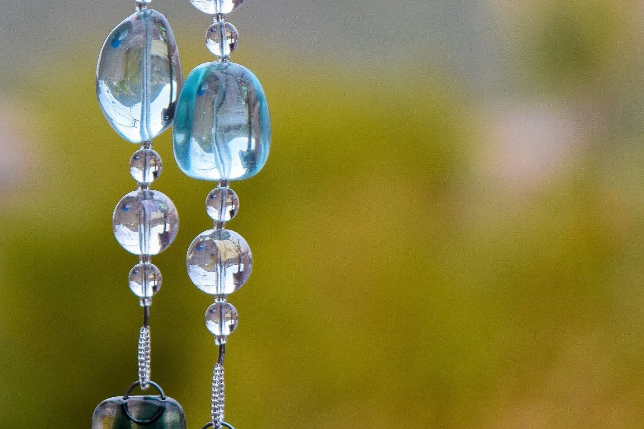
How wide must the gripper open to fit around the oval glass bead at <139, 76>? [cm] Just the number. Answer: 1.6
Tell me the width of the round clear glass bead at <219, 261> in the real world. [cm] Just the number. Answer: 1.2
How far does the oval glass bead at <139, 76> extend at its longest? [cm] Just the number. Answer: 2.5
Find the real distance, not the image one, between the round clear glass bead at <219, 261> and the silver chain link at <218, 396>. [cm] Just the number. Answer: 2.5
